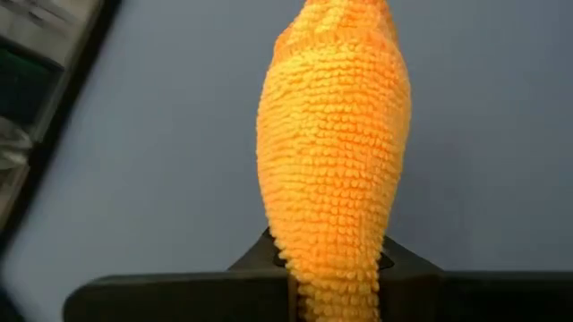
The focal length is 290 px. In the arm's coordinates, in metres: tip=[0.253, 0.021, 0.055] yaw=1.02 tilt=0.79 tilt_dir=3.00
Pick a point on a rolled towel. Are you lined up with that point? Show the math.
Rolled towel: at (336, 272)
Going straight down, the gripper lands at: (315, 214)
Gap right in the picture ~ 0.017 m
Gap up in the picture ~ -0.021 m
Picture right, in the arm's axes = (cos(yaw), sin(yaw)) = (cos(1.02), sin(1.02)) = (0.523, 0.852)
Picture up, in the arm's axes = (-sin(yaw), cos(yaw)) = (-0.852, 0.523)
Move = gap right * picture right + gap up * picture up = 0.017 * (0.523, 0.852) + (-0.021) * (-0.852, 0.523) = (0.027, 0.004) m
New position = tip + move = (0.253, 0.021) + (0.027, 0.004) = (0.280, 0.025) m
Length of the move = sqrt(0.027**2 + 0.004**2) = 0.027 m
Lined up (within 0.02 m)? 0.027 >= 0.02, so no
